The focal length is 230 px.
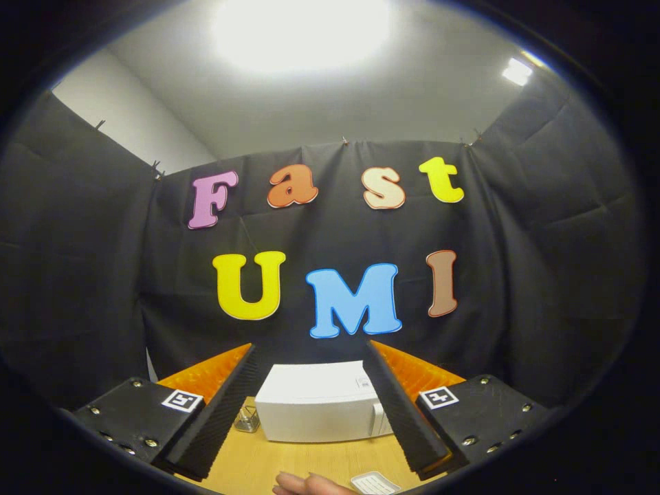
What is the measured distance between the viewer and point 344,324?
77.6cm

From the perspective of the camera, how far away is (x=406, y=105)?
5.956ft

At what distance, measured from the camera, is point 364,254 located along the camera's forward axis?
2.776ft

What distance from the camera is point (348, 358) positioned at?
0.745m

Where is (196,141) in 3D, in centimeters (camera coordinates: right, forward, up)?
(-148.0, 198.4, 142.0)

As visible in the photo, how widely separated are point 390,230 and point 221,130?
2.332m

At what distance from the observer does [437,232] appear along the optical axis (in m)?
0.863

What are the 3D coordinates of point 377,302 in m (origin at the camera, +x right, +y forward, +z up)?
(0.175, 0.792, -0.227)

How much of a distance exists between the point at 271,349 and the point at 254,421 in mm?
342

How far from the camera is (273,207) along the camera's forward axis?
3.050 feet

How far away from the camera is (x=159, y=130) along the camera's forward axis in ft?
4.305

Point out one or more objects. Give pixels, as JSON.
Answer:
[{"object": "light wood-grain table", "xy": [292, 462]}, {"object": "white card", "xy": [375, 482]}]

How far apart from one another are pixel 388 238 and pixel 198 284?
31.83 inches

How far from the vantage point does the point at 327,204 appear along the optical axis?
36.19 inches

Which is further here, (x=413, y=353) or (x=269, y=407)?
(x=413, y=353)

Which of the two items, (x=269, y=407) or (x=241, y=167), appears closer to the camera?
(x=269, y=407)

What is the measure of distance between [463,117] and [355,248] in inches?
97.59

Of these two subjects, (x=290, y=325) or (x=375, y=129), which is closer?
(x=290, y=325)
